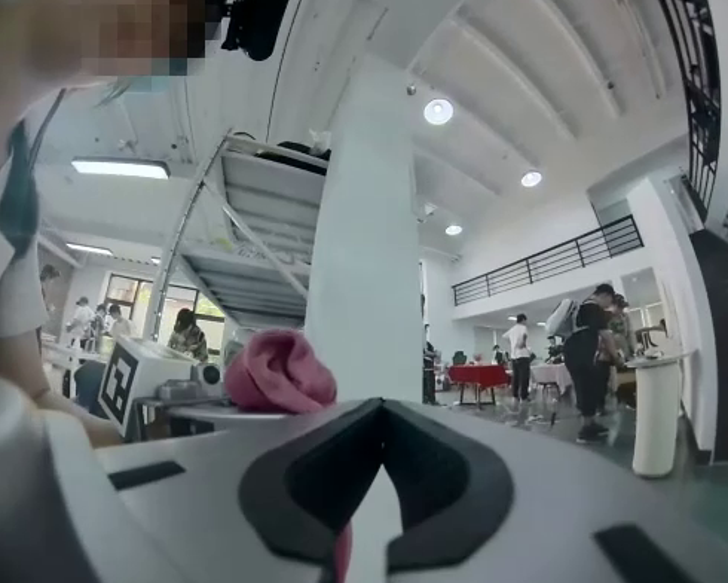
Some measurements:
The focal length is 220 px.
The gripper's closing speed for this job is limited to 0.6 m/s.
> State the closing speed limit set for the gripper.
The gripper's closing speed is limited to 0.6 m/s.
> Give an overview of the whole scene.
A gripper with dark jaws is in the foreground, with a bundled pink cloth just beyond it near a white pillar. Metal shelving and a box with a black-and-white square marker are on the left. Several people are standing in the background of a bright room, some near tables, one of which has a red covering.
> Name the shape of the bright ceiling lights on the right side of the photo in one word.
Round
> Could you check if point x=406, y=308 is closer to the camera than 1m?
Yes
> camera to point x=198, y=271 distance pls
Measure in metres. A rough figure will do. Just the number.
0.80
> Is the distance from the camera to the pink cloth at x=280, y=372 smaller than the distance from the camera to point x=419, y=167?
Yes
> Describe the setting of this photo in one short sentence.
It is a large indoor hall with white walls, a high ceiling and a railed upper level.
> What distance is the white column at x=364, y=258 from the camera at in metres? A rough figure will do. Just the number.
0.52
